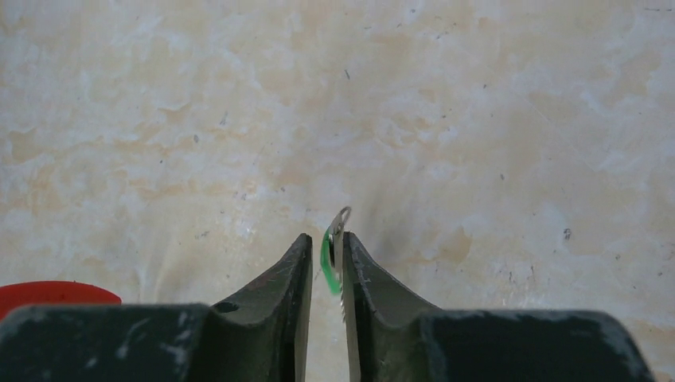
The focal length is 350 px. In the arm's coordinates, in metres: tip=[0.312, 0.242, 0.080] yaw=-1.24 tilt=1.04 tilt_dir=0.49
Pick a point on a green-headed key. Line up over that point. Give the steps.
Green-headed key: pixel (328, 258)
Where the gripper would land: (357, 242)
Error right in the image ≈ -0.018 m
Error up in the image ≈ -0.010 m
Image right, in the arm's axes = (cos(yaw), sin(yaw)) = (cos(-1.24), sin(-1.24)) = (0.325, -0.946)
Image up, in the arm's axes = (-sin(yaw), cos(yaw)) = (0.946, 0.325)
Move = error right · image right + error up · image up = -0.018 · (0.325, -0.946) + (-0.010) · (0.946, 0.325) = (-0.015, 0.014) m
New position = tip + move = (0.312, 0.242) + (-0.015, 0.014) = (0.297, 0.256) m
Length of the move = √((-0.015)² + 0.014²) = 0.021 m
Lined up before the move (within 0.02 m)? 0.021 ≥ 0.02, so no
